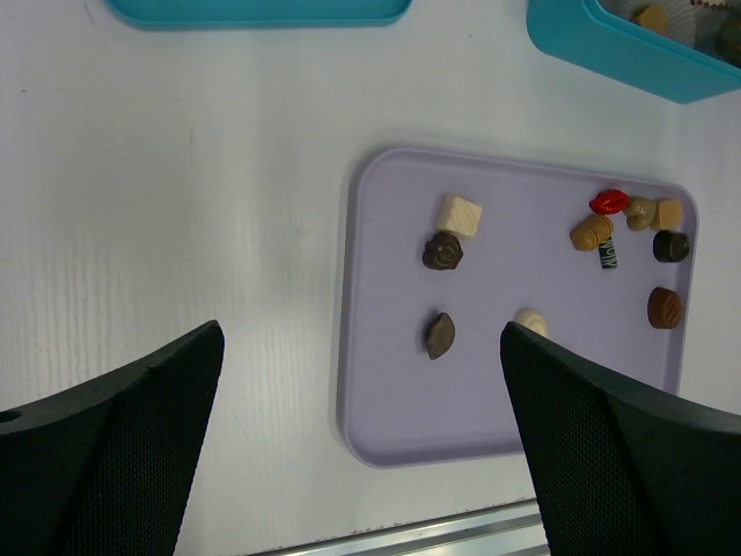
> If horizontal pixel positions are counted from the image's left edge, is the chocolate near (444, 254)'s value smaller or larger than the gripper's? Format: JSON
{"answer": "larger"}
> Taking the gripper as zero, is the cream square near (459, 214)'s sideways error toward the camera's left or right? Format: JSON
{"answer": "right"}
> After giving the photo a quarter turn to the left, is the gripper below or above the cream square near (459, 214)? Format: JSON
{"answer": "below"}
